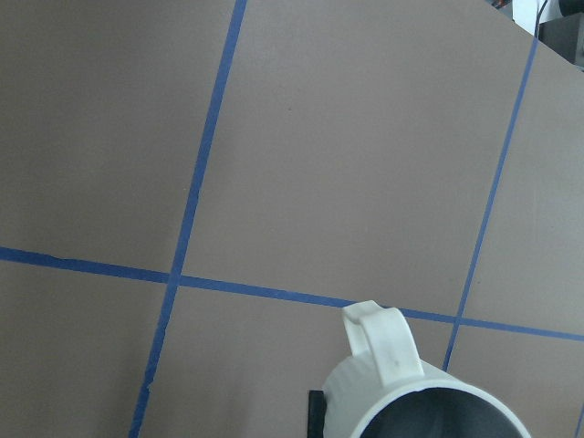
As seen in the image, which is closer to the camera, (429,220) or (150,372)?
(150,372)

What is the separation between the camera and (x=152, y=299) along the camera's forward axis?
0.384 meters

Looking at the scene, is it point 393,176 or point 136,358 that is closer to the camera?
point 136,358

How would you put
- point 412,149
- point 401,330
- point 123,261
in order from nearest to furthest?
point 401,330, point 123,261, point 412,149

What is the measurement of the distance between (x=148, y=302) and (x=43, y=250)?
9.6 centimetres

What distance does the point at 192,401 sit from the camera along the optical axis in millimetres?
414

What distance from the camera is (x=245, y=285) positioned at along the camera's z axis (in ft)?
1.391

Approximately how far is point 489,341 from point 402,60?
0.414 meters

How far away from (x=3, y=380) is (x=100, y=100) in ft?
0.781

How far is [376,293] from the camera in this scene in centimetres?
50.4

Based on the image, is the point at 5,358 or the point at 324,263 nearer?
the point at 5,358

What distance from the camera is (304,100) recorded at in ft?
1.401

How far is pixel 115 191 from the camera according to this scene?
1.173 feet

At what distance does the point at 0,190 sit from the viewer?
32.0cm

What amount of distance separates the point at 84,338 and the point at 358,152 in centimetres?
32.2

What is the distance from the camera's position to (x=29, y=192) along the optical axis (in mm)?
329

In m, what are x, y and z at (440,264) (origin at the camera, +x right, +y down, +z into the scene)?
(0.190, 0.055, 0.547)

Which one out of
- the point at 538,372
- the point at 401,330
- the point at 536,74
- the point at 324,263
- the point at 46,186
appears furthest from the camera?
the point at 538,372

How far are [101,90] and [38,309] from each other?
18.4cm

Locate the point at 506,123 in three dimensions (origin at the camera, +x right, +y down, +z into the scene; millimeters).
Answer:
(288, -132, 570)

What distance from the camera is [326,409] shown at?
20.0cm

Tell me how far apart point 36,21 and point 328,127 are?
0.268 m

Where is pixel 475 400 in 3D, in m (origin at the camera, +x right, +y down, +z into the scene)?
(0.084, 0.082, 0.193)
